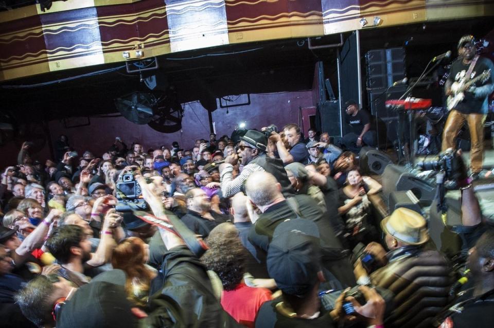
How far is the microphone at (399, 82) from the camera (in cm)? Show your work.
Opposite edges: (392, 86), (408, 78)
Actual size across the view ≈ 32.7 cm
Apparent size = √((408 - 392)² + (86 - 78)²) = 18 px
Focal length ≈ 340 px
Distance from the camera = focal length · actual size / apparent size = 340 · 32.7 / 18 = 617.7 cm
